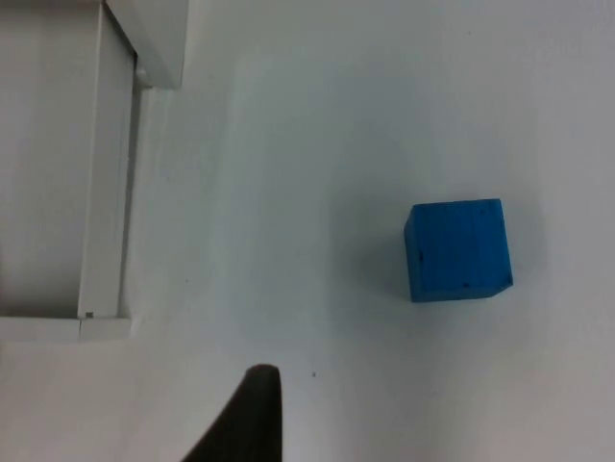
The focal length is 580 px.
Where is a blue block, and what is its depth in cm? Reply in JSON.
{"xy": [457, 257], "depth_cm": 31.8}
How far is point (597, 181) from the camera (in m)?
0.375
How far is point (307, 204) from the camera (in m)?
0.381
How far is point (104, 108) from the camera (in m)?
0.340
